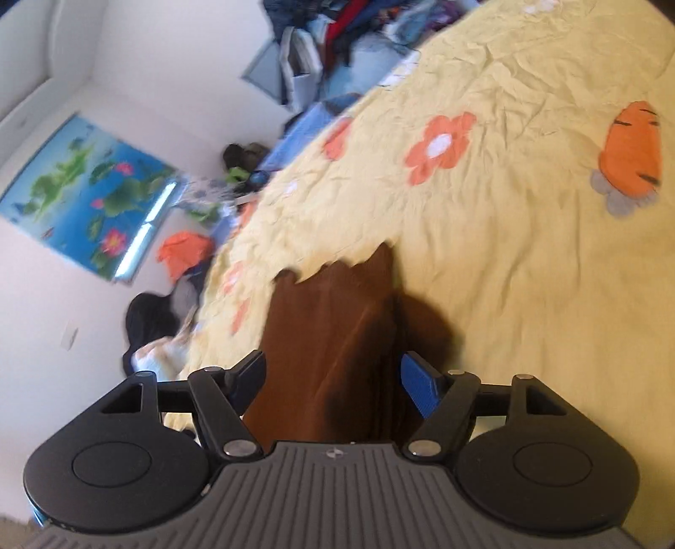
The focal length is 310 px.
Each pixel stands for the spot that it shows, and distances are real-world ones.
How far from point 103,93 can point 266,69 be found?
1.88 m

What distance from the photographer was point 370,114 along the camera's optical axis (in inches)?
19.61

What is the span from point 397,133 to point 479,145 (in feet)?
0.55

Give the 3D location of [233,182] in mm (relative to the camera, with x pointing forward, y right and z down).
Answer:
(2683, -925, -924)

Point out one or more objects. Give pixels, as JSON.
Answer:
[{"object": "brown garment", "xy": [333, 346]}]

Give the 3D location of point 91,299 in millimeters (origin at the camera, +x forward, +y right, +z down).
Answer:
(1813, -1787, 115)

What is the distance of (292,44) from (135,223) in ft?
6.00

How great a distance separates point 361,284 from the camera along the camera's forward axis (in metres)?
0.28

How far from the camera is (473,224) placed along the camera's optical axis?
21.6 cm

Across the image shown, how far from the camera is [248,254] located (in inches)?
28.01

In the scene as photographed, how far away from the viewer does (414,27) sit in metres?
1.36

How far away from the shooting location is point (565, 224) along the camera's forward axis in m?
0.15

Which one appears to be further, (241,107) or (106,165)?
(241,107)

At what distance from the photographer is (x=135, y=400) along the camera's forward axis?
69 mm

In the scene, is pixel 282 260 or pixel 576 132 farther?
pixel 282 260

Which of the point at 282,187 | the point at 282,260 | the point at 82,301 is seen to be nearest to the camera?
the point at 282,260

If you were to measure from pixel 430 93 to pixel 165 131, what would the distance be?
10.361 ft

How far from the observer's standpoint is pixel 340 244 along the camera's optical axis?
376 mm
